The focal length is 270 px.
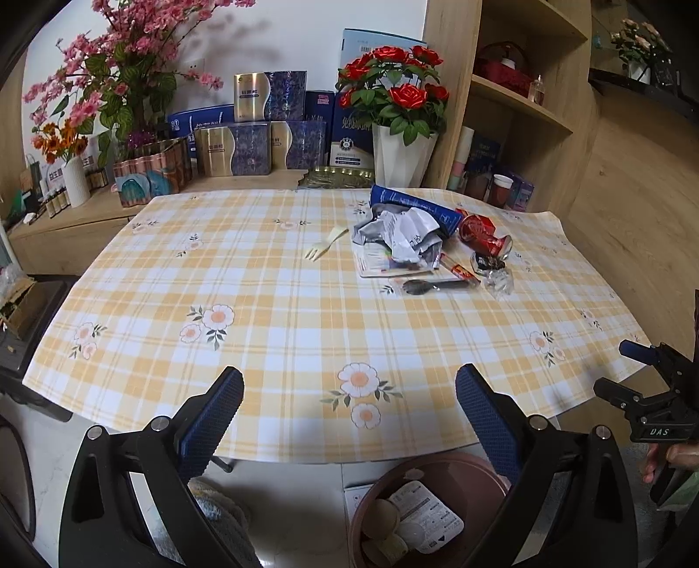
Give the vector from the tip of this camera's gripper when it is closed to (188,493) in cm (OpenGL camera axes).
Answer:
(-3.6, -1.2, 9.1)

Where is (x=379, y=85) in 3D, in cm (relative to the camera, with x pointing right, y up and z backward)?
(7.8, 50.1, -51.6)

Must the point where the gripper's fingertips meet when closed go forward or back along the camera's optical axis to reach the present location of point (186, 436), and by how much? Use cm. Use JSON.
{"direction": "back", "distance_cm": 7.0}

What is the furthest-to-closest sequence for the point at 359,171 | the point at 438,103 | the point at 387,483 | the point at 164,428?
the point at 359,171 > the point at 438,103 > the point at 387,483 > the point at 164,428

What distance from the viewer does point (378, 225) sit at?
0.40 meters

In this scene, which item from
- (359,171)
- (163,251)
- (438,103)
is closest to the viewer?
(163,251)

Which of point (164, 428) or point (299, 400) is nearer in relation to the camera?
point (164, 428)

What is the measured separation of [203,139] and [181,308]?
0.63 metres

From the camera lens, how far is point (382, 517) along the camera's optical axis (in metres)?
0.37

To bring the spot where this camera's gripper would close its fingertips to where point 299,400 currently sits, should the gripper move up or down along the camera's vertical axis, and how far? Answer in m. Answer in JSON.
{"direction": "down", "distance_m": 0.065}

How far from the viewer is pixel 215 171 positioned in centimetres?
70.8

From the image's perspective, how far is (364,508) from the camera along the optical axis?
0.27 meters

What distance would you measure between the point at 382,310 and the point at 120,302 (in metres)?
0.36

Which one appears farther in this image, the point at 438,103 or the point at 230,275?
the point at 438,103

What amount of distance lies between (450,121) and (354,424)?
681 mm

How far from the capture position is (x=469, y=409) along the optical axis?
0.300 feet

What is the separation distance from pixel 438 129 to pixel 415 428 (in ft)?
2.22

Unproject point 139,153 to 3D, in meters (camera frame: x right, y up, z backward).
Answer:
(-0.682, 0.449, -0.596)

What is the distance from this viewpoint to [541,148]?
2.132ft

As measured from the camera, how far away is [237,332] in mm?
273

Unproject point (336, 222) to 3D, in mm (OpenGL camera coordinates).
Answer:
(-21, 124, -476)

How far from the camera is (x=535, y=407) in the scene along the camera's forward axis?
0.23 metres

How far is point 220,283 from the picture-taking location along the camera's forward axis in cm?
32.6

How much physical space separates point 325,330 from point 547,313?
0.36m

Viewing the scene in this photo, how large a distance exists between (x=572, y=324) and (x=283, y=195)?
0.63 metres

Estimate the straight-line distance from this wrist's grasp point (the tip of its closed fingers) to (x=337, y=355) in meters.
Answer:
0.14

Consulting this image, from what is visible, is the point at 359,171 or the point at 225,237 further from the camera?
the point at 359,171
